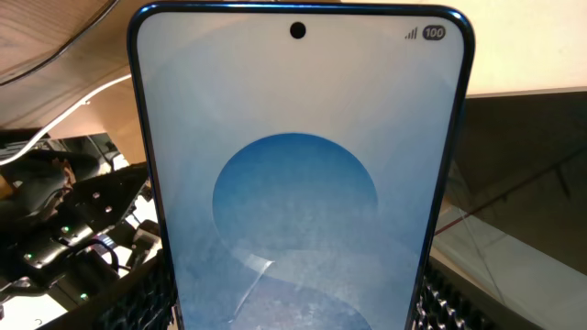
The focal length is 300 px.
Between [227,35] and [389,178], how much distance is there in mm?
51

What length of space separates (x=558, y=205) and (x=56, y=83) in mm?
960

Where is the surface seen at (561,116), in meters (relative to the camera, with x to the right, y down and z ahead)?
(0.445, -0.081, 0.494)

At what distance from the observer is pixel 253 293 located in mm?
91

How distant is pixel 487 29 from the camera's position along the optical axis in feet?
1.491

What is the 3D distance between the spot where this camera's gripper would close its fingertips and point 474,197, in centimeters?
104.4

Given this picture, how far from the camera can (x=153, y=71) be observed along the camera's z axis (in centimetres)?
6.8

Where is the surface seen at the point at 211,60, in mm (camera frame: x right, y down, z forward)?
(-19, -24, 67)

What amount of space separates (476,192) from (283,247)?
102.3 centimetres

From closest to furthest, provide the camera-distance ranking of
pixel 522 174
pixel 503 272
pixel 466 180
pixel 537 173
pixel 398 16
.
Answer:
pixel 398 16, pixel 537 173, pixel 522 174, pixel 466 180, pixel 503 272

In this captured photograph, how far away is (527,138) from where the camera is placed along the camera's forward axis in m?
0.600

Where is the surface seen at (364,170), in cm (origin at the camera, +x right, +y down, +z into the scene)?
(1.7, 0.1, 7.6)

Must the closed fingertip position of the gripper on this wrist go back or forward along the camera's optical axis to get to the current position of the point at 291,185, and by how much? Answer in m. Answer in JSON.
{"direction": "back", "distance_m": 0.018}

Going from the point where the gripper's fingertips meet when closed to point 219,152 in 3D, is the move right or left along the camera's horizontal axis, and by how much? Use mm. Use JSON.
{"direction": "left", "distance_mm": 18}

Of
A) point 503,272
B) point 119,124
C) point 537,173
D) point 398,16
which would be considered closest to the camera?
point 398,16

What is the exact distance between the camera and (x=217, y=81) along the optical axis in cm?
6.8

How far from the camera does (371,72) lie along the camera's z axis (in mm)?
67

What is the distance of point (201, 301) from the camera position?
93 millimetres

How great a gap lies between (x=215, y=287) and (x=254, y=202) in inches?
1.28

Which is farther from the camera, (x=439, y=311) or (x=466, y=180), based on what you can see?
(x=466, y=180)

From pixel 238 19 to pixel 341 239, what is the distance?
0.200 ft

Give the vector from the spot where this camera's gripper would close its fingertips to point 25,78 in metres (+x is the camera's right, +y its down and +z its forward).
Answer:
(-0.334, -0.141, 0.269)

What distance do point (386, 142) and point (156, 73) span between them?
0.057 metres

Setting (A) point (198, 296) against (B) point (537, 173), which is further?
(B) point (537, 173)

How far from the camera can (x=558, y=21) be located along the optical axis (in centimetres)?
35.4

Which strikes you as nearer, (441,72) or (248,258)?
(441,72)

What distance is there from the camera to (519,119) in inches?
23.24
